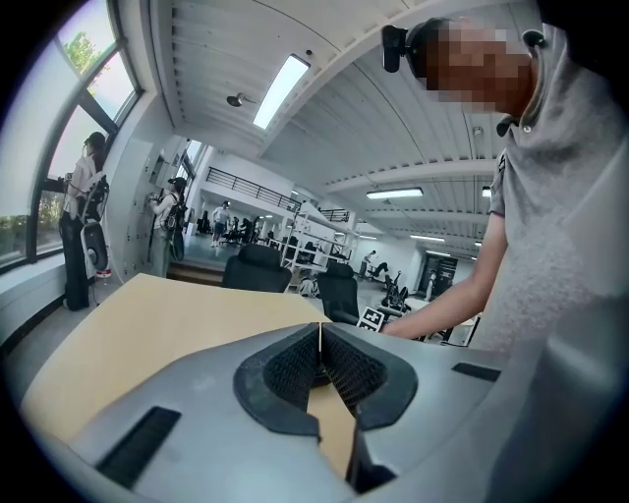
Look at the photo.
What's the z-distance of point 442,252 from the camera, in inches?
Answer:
157.2
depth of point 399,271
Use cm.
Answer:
428.1
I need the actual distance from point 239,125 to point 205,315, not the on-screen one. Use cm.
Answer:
306.5
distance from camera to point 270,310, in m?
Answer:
0.708
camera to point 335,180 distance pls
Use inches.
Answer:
134.6
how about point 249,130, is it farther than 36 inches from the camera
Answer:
yes
